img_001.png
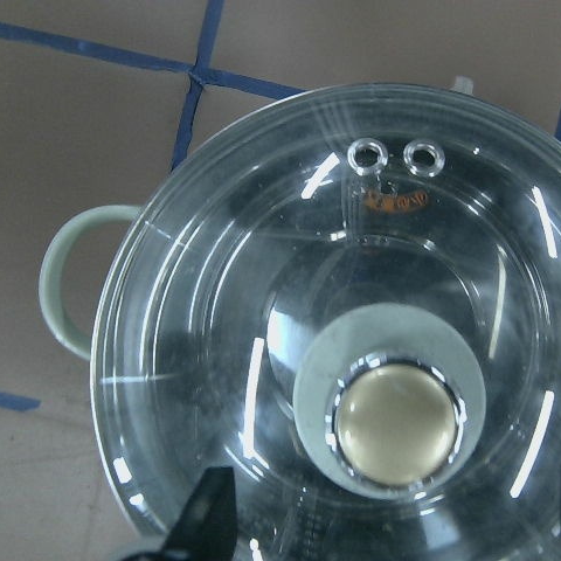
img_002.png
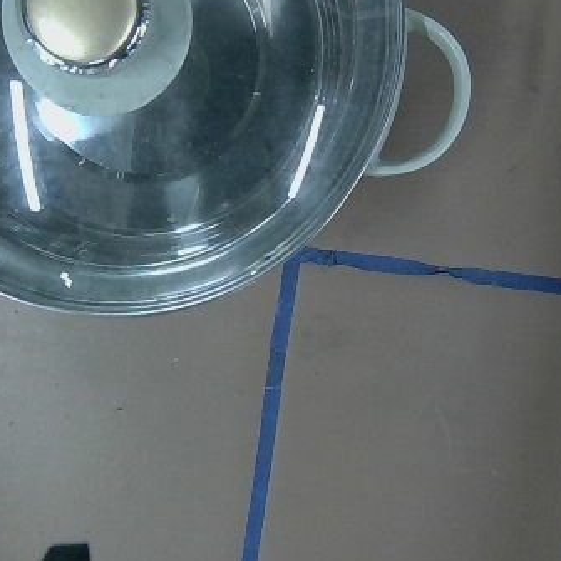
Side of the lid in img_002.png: left.
